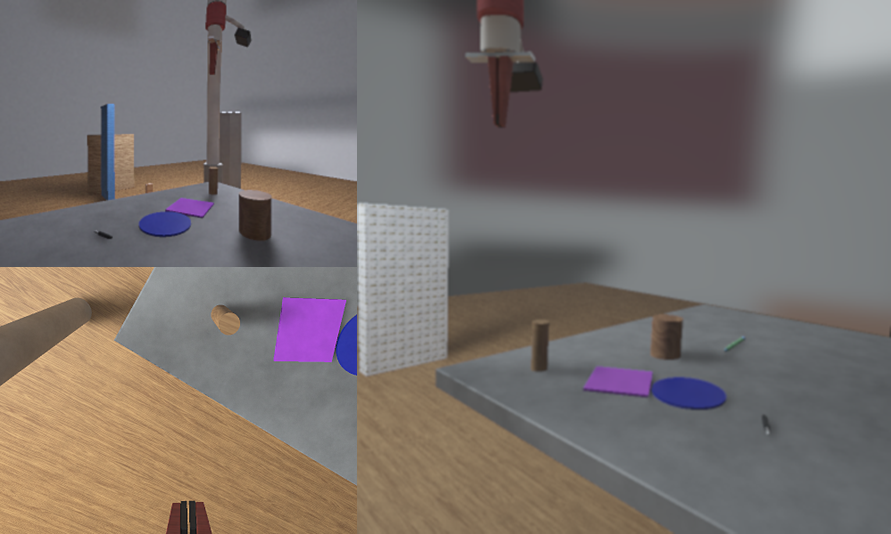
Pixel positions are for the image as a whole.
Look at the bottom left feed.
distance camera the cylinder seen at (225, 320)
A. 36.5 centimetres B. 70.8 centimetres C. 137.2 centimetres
A

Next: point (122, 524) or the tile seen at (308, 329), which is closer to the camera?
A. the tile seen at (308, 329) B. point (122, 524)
A

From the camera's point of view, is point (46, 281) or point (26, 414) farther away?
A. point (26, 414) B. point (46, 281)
A

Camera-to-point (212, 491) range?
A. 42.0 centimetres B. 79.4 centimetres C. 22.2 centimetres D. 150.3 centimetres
D

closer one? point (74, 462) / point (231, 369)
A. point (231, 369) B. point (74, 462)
A

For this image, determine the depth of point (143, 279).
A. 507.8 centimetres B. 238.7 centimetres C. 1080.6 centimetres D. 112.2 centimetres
D

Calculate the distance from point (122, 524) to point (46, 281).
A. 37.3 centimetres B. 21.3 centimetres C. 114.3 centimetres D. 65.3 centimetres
C

